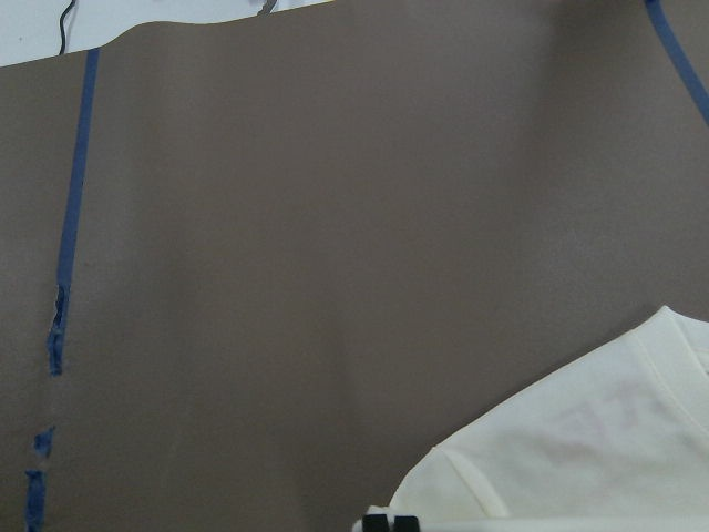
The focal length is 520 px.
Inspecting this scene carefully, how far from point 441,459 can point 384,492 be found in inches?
1.19

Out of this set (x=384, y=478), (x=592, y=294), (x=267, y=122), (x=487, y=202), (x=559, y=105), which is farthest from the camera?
(x=267, y=122)

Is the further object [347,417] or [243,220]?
[243,220]

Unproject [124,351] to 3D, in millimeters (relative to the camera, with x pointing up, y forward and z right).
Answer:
(-46, 285, -127)

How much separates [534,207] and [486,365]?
0.319ft

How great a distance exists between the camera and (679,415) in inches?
9.34

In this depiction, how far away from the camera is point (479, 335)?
0.870 feet

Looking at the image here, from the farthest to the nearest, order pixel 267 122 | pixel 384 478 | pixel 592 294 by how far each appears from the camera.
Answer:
1. pixel 267 122
2. pixel 592 294
3. pixel 384 478

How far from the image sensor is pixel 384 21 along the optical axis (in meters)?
0.372

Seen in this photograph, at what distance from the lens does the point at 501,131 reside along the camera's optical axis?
31.9 centimetres

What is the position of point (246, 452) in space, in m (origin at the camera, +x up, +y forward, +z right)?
(-0.091, 0.254, -0.053)

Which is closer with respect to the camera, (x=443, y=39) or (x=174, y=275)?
(x=174, y=275)

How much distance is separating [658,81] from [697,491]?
0.240 m

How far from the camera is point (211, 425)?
262mm

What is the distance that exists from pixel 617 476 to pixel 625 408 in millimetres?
31

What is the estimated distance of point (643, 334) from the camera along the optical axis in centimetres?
25.5

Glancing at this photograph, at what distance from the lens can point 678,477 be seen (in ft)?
0.743

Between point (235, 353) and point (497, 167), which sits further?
point (497, 167)

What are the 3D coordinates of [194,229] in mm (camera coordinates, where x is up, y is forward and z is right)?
(24, 314, -98)

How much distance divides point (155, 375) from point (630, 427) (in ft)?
0.782

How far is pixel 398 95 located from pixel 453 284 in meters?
0.140

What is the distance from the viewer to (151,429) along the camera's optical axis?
0.868 ft

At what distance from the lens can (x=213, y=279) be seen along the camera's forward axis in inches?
11.72
